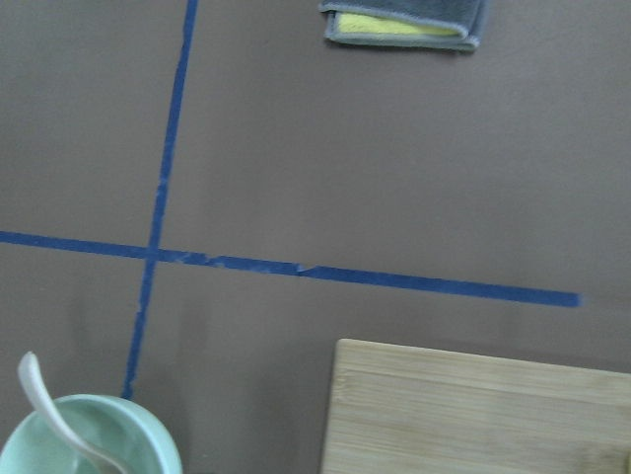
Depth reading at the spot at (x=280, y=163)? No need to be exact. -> Depth: 37 centimeters.
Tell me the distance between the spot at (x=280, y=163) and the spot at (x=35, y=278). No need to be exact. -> Around 24 centimeters.
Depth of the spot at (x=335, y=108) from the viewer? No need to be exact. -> The camera is 36 centimeters from the spot at (x=335, y=108).
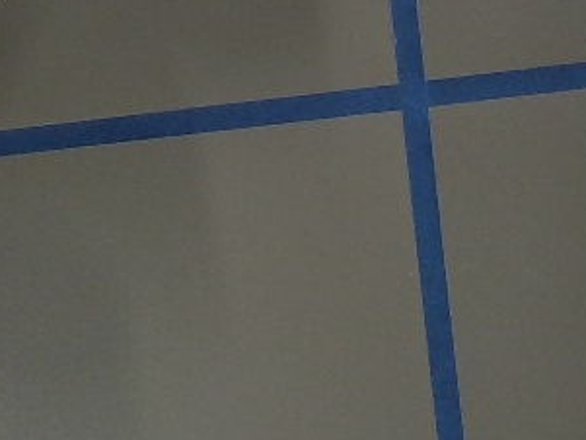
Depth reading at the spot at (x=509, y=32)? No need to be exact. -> Depth: 34 centimeters.
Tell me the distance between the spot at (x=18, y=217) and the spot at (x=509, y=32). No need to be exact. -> Around 20 centimeters.
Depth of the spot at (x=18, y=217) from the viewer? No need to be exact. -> The camera is 35 centimeters from the spot at (x=18, y=217).
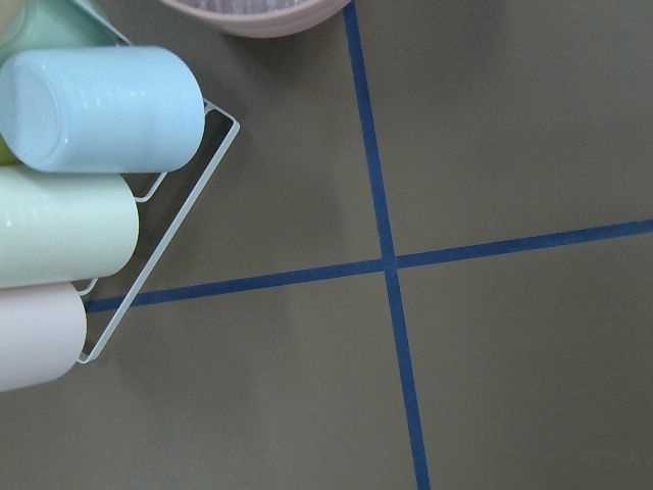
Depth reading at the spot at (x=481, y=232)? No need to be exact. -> Depth: 36 centimeters.
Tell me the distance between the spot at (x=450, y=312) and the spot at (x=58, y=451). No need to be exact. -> Around 34 centimeters.
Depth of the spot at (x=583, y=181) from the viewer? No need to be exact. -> The camera is 35 centimeters from the spot at (x=583, y=181).
